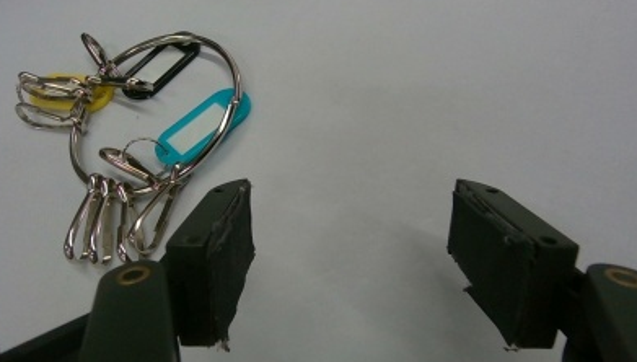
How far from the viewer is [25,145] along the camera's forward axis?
0.579 ft

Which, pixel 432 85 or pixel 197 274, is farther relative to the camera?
pixel 432 85

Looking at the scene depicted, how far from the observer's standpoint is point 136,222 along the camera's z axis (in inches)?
5.17

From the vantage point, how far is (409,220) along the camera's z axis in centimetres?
12.7

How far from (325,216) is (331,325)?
0.126ft

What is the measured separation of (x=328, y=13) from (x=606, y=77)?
127 mm

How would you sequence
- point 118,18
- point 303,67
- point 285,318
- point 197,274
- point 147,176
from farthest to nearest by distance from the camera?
point 118,18
point 303,67
point 147,176
point 285,318
point 197,274

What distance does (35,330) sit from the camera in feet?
0.428

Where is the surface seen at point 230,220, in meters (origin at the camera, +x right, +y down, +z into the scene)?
(-0.020, 0.009, 0.080)

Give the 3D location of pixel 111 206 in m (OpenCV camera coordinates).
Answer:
(-0.085, 0.010, 0.145)

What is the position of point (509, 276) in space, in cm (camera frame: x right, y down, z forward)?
(3.8, 1.9, 7.1)

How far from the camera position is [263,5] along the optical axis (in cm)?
19.7

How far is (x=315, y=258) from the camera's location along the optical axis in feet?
0.412

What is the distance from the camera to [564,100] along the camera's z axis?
13.9 centimetres

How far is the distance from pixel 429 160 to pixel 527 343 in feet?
0.257

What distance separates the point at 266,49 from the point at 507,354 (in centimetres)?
16.3

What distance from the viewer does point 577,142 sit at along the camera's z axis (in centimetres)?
13.0

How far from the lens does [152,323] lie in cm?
5.5

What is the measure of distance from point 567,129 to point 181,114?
0.164 m

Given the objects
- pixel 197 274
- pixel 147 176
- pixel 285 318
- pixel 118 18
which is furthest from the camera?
pixel 118 18

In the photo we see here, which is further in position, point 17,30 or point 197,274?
point 17,30
